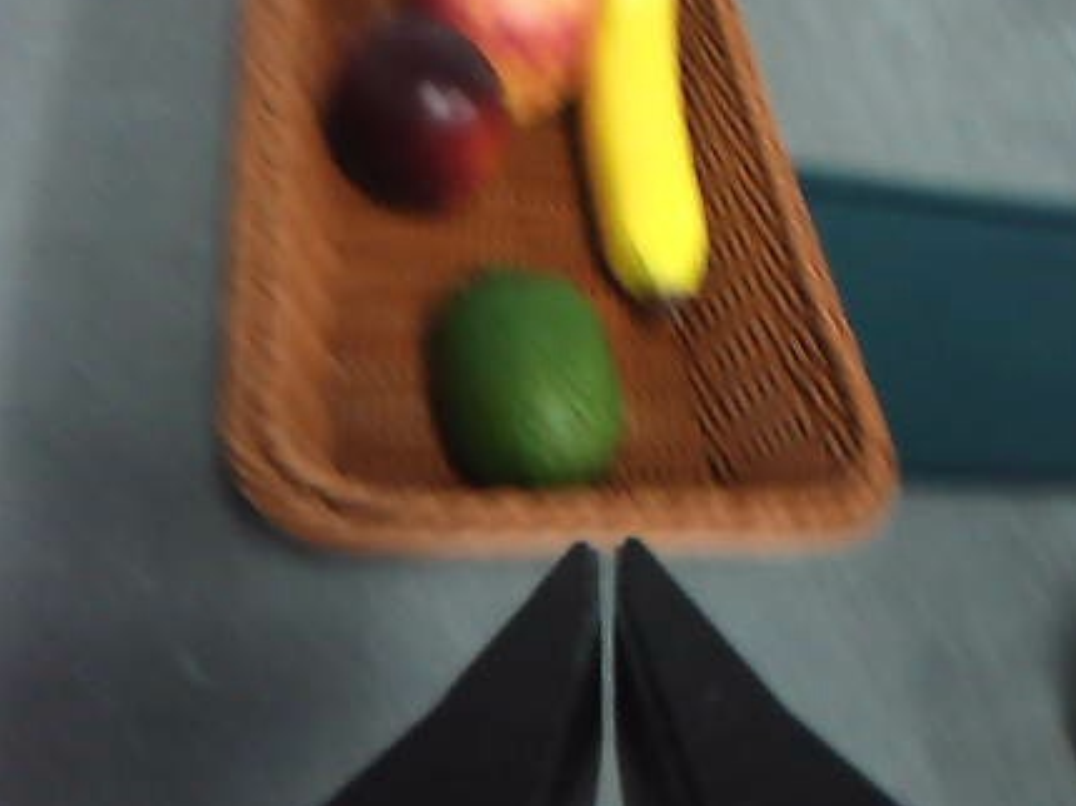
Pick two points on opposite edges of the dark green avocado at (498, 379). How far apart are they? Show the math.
Actual size ≈ 5.6 cm
Edge pixels: (432, 387), (616, 367)
Size in pixels = √((616 − 432)² + (387 − 367)²) = 185 px
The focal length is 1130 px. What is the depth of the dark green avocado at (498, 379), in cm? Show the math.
Depth = focal length × actual size ÷ size in pixels = 1130 × 5.6 ÷ 185 = 34.2 cm
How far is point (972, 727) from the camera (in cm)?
37.5
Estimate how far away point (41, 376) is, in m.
0.335
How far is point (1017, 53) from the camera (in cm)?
66.2
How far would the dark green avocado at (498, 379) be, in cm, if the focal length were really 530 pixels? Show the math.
Depth = focal length × actual size ÷ size in pixels = 530 × 5.6 ÷ 185 = 16.0 cm
